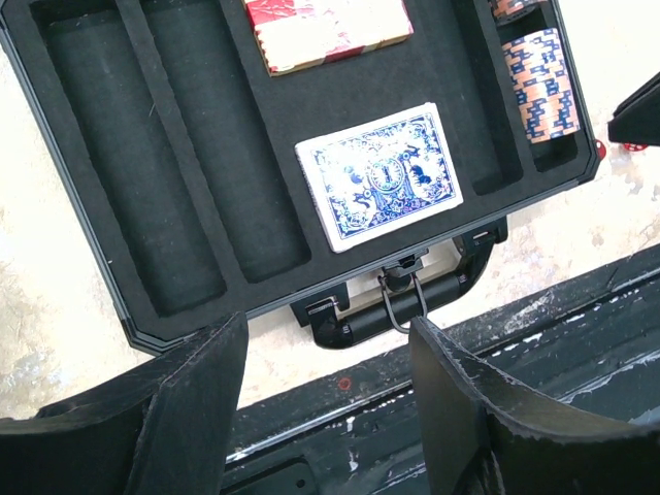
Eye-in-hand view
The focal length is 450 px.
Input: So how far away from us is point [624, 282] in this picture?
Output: 38.9 centimeters
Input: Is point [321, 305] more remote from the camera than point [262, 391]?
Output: No
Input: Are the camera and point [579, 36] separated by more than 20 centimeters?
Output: Yes
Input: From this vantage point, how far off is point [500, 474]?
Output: 6.2 centimeters
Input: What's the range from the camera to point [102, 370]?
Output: 29.3 centimeters
